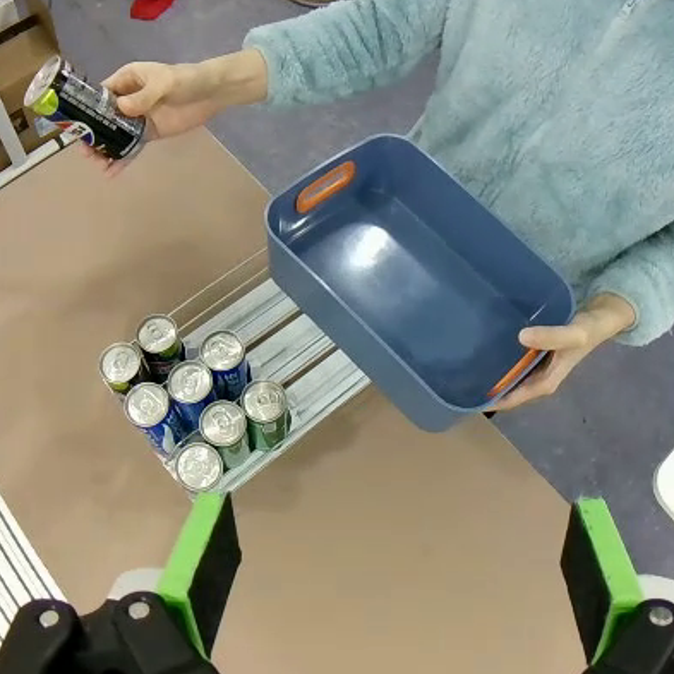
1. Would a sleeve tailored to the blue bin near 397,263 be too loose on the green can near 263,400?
yes
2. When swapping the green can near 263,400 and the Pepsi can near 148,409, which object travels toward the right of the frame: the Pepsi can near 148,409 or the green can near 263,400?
the Pepsi can
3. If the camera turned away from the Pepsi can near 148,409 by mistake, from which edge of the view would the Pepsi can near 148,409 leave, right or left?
left
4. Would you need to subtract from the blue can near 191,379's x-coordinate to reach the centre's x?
no
